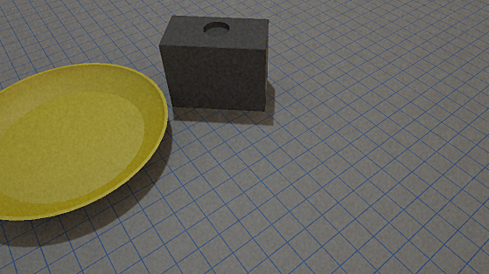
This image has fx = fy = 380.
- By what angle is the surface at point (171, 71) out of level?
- 90 deg
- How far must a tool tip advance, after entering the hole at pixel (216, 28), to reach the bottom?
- 0.5 centimetres
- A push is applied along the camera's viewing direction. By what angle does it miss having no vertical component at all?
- 49 deg
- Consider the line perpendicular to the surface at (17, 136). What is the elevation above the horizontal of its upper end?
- 90 deg
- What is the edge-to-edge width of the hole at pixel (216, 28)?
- 2.0 centimetres
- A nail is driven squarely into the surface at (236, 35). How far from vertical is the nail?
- 0 deg
